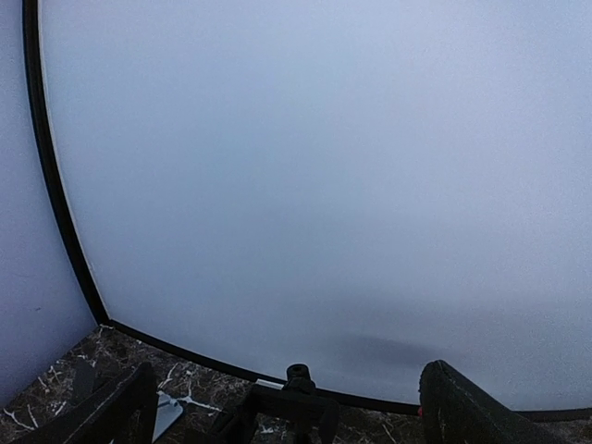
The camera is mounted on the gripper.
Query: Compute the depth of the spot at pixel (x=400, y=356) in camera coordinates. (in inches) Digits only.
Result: 17.0
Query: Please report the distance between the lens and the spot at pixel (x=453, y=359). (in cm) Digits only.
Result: 39.9
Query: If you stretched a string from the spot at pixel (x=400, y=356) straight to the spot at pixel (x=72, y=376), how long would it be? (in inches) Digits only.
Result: 25.7
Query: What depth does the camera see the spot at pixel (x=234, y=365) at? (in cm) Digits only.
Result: 58.6
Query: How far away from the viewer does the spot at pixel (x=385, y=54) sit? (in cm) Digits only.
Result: 29.6
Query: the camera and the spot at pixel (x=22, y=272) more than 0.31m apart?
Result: Yes.
